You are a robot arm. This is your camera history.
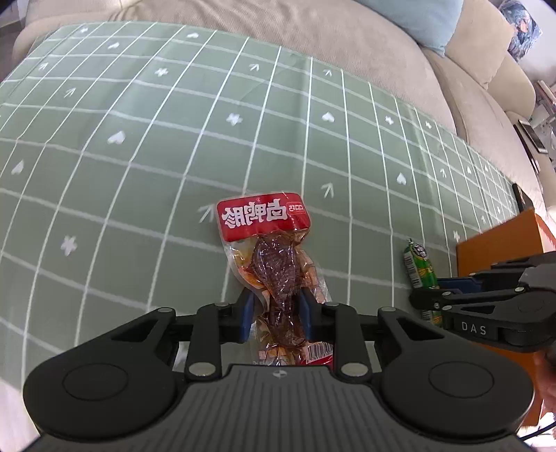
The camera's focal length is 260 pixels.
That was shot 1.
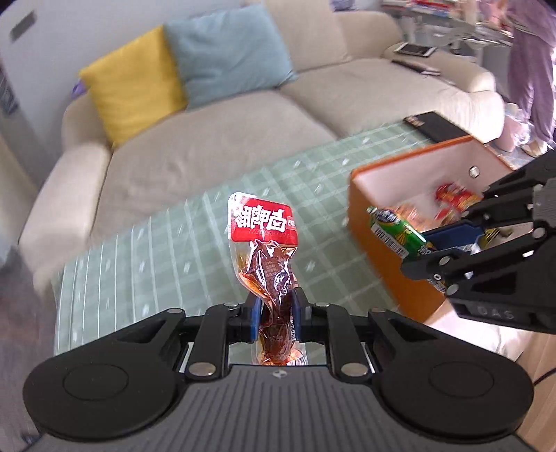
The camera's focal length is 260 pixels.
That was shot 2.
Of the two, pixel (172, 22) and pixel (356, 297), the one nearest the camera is pixel (356, 297).
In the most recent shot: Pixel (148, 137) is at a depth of 81.1 cm.
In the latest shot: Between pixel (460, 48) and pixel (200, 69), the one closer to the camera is pixel (200, 69).
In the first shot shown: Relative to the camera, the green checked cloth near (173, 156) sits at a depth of 18.6 cm.
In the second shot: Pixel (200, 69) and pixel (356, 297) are 92.8 cm apart.
